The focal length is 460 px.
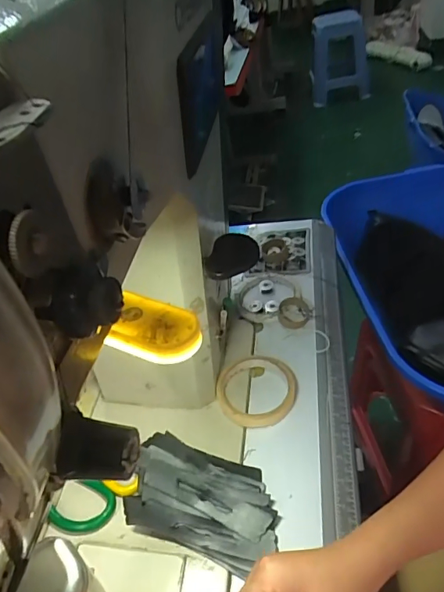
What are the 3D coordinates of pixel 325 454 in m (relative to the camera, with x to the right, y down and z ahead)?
(0.108, 0.165, 0.474)

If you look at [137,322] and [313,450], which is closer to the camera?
[137,322]

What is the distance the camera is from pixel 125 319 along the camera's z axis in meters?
0.246

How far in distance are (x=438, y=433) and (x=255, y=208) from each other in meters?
1.459

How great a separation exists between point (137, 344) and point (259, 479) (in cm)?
28.5

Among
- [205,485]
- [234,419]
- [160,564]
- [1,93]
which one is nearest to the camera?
[1,93]

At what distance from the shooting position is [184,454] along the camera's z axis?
0.476 meters

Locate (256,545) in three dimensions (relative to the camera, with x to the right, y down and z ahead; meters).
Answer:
(0.031, 0.222, 0.406)

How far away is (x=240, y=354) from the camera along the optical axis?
59.9 centimetres

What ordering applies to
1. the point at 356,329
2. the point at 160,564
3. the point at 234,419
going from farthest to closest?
the point at 356,329
the point at 234,419
the point at 160,564

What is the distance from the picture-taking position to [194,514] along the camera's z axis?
42.7 centimetres

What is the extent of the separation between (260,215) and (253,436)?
169.0 cm

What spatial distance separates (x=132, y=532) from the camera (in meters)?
0.430

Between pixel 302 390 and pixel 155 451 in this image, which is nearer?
pixel 155 451

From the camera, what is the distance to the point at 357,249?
36.72 inches

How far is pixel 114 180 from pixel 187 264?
7.70 inches

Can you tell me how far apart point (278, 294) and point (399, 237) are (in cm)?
42.3

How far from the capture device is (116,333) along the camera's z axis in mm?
238

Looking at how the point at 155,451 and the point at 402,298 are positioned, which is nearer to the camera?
the point at 155,451

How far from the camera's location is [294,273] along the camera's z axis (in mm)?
684

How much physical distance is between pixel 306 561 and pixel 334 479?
0.132m

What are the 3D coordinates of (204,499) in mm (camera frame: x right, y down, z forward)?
(-17, 193, 433)

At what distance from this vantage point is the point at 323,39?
2.359 m
